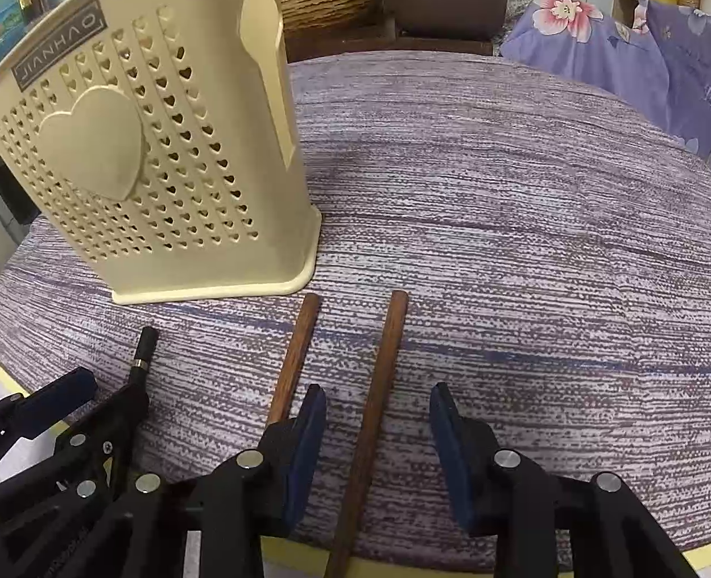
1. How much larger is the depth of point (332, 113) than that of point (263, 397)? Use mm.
152 mm
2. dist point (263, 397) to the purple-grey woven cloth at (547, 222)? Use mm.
171 mm
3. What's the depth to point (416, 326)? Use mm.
145 mm
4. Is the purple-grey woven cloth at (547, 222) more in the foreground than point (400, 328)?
No
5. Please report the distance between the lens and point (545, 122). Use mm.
246 mm
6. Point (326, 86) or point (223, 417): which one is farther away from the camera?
Point (326, 86)
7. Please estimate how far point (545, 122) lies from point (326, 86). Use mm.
228 mm
